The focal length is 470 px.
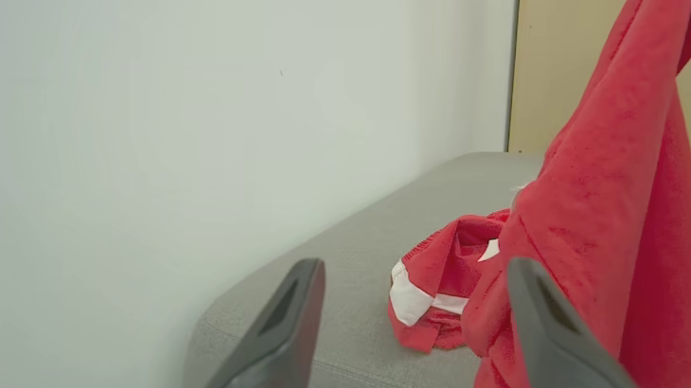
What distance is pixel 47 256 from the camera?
19.11 inches

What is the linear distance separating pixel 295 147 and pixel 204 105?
17.7 centimetres

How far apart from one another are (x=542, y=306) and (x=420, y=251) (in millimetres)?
359

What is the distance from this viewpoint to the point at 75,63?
1.553 feet

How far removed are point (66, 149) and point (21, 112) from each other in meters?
0.050

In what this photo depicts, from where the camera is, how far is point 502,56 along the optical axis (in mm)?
1425

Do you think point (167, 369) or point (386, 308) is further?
point (167, 369)

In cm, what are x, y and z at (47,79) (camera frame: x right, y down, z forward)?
(-26.3, -10.2, 45.7)

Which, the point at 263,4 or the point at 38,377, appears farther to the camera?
the point at 263,4

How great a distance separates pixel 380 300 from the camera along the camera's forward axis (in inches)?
20.13

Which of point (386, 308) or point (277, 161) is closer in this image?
point (386, 308)

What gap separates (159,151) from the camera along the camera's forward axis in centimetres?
56.4

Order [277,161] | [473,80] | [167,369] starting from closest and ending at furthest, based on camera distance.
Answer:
[167,369] < [277,161] < [473,80]

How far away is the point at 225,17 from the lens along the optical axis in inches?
23.43

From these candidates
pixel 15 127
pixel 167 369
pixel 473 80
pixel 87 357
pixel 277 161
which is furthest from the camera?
pixel 473 80

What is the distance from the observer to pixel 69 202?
494 millimetres

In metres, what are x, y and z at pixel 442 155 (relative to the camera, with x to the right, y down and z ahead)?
(0.253, -0.100, 1.197)

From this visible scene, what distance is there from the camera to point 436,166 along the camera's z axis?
3.790 feet

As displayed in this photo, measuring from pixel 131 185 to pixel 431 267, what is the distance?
34.0 cm

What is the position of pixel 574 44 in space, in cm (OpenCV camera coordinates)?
(70.5, -46.6, 135.5)

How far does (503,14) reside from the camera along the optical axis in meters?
1.370

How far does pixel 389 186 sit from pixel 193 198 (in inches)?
18.79

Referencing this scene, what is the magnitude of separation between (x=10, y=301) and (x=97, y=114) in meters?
0.190
